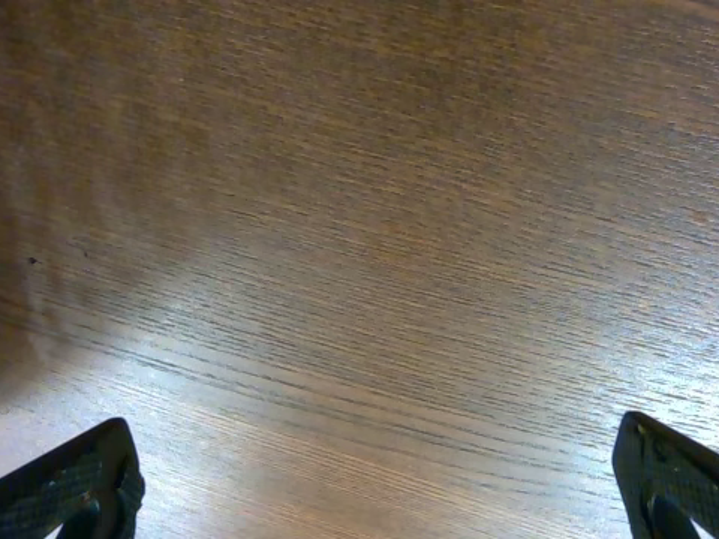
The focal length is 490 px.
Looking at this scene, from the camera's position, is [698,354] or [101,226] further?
[101,226]

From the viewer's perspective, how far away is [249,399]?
0.658 feet

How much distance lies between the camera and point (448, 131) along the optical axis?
0.134 m

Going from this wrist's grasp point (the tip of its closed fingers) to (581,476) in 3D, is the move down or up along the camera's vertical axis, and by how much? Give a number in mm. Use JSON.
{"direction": "down", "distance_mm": 44}

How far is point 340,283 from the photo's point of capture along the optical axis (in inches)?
6.49

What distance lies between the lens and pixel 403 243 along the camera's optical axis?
0.501ft

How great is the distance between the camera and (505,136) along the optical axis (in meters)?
0.131

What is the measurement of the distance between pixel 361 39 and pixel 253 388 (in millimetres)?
136

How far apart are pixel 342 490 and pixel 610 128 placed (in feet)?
0.579

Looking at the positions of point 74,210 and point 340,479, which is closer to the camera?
point 74,210

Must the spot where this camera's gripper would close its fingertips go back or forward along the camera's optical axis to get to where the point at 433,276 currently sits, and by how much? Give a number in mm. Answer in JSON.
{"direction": "forward", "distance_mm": 60}

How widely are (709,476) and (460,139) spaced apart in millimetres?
96

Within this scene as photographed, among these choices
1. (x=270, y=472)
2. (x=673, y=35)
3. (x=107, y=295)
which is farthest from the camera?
(x=270, y=472)

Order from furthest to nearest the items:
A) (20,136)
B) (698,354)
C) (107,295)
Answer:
(107,295)
(20,136)
(698,354)

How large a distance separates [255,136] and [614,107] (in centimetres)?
10.1

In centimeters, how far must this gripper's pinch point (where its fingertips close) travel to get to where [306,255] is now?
8.1

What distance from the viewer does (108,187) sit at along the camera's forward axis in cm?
17.1

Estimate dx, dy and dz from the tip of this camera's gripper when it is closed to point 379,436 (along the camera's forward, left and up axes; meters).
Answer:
(0.097, -0.005, -0.032)

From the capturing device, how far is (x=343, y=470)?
20.6cm

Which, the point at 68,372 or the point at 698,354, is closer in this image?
the point at 698,354

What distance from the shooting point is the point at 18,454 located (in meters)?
0.261

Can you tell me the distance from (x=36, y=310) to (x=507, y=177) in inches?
7.68

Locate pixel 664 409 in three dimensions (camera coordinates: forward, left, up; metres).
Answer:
(0.156, -0.102, -0.047)

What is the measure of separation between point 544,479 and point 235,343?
0.425 ft

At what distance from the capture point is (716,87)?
0.114 metres

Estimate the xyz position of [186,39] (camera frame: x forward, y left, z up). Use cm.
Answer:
(14.1, 5.0, 6.6)

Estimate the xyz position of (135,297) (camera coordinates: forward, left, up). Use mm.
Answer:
(190, 86, -11)
